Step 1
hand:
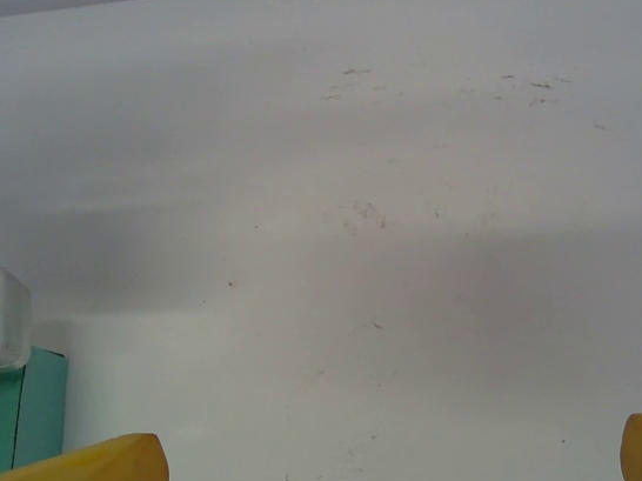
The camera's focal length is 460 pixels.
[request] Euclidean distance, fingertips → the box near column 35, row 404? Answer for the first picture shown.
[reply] I estimate 25.5 cm.
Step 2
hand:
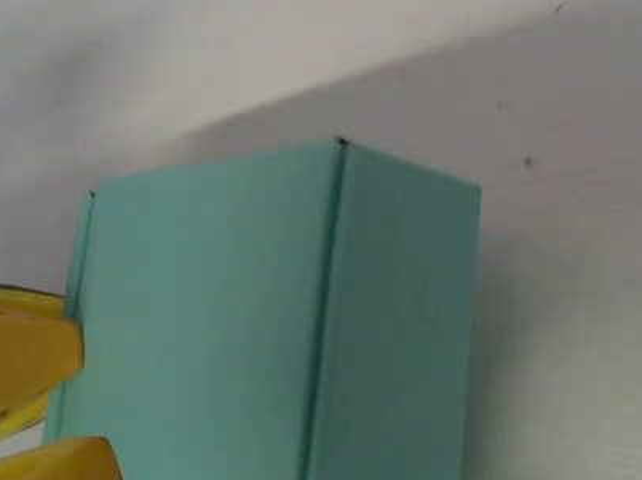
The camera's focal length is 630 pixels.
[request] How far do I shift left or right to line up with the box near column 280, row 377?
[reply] For the box near column 280, row 377: 2.3 cm to the left.
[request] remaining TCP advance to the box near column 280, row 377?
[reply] 1.6 cm more.
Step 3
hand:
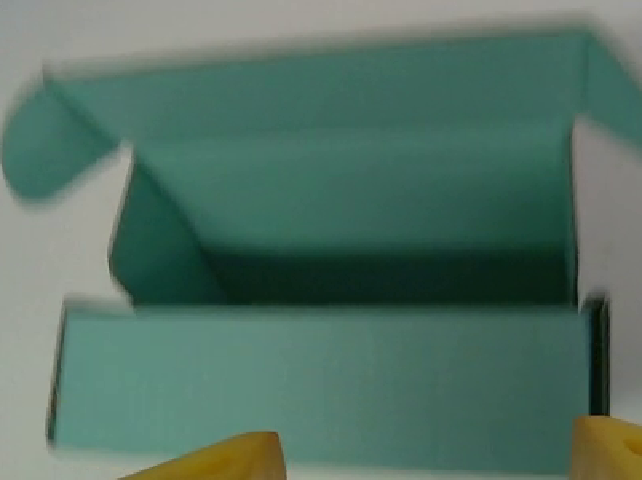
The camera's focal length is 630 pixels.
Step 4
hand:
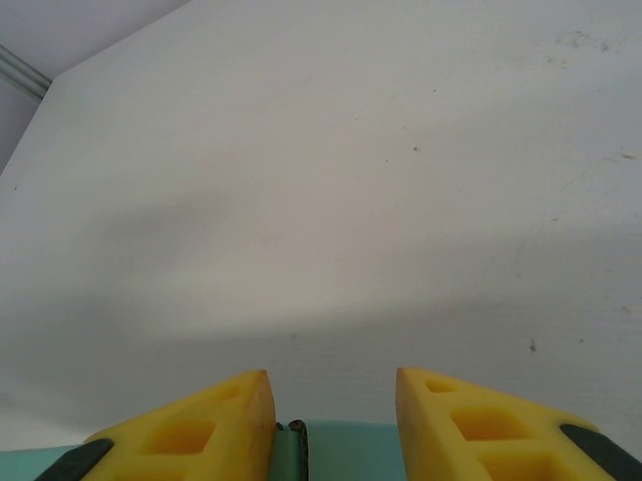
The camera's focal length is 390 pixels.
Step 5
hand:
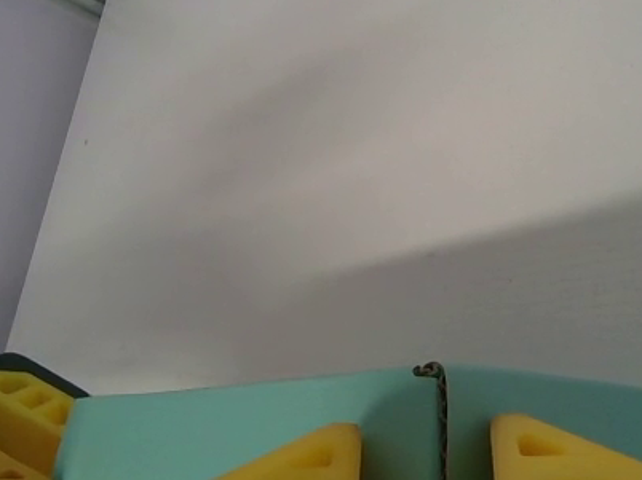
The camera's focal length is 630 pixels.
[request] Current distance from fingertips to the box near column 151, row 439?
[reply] Approximately 7.5 cm.
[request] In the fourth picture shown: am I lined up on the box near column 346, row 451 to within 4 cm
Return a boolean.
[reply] False
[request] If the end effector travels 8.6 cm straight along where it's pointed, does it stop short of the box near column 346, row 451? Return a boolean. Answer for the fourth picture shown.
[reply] False
